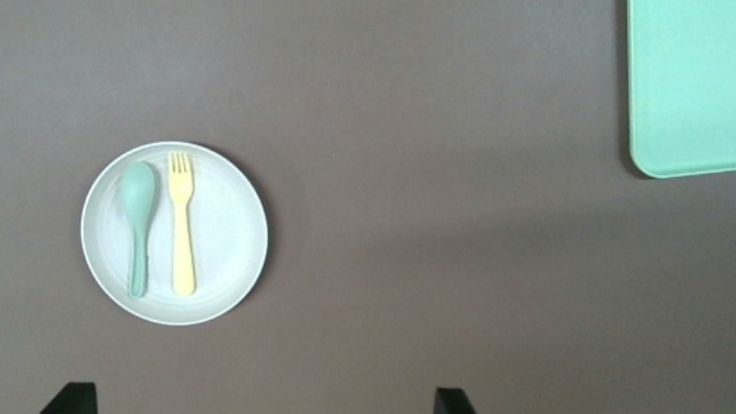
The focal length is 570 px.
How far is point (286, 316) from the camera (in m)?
0.64
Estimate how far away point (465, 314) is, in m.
0.63
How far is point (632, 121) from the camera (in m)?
0.59
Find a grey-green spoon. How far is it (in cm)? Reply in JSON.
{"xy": [139, 184], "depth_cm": 59.6}
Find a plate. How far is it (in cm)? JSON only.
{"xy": [227, 212], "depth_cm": 61.9}
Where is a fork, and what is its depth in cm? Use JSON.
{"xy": [181, 168], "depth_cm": 60.7}
